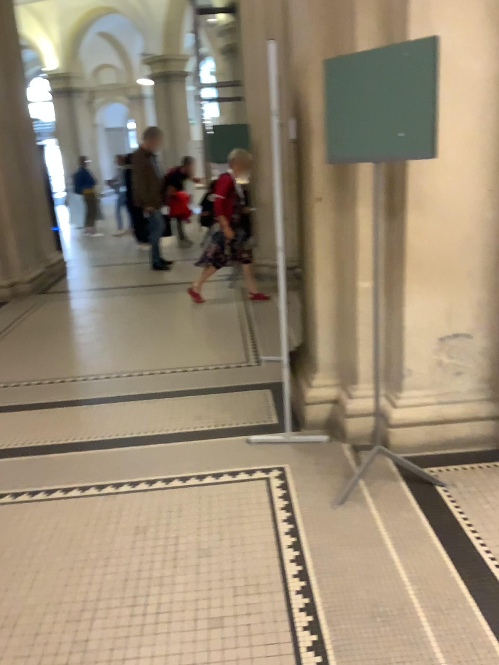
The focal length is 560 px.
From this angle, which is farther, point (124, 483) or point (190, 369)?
point (190, 369)

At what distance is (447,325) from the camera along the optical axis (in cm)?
272

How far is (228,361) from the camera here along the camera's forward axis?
418 cm

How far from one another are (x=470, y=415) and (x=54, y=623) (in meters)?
2.06

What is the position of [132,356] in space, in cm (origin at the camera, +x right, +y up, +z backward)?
(-94, -20, -445)

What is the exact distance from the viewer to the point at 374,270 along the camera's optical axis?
227cm

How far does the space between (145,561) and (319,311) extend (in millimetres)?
1504

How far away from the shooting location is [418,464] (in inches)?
105

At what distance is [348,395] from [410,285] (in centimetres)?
68

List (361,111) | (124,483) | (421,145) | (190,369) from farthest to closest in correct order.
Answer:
(190,369) > (124,483) > (361,111) > (421,145)

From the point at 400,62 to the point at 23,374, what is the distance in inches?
134

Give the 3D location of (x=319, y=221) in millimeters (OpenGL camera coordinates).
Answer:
(352, 560, -2848)

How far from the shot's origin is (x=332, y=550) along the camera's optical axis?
84.3 inches

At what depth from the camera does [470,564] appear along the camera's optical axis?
203 centimetres

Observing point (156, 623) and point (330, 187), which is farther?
point (330, 187)

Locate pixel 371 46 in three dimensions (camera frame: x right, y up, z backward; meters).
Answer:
(0.54, 1.27, -2.49)

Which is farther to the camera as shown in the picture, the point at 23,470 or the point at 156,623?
the point at 23,470

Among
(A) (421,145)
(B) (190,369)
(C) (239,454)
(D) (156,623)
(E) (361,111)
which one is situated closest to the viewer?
(D) (156,623)

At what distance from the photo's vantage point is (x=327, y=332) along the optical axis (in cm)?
302

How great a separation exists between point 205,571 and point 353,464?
0.92 meters

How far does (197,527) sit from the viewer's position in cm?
234

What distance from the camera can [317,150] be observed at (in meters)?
2.76

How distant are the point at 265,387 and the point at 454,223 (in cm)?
165
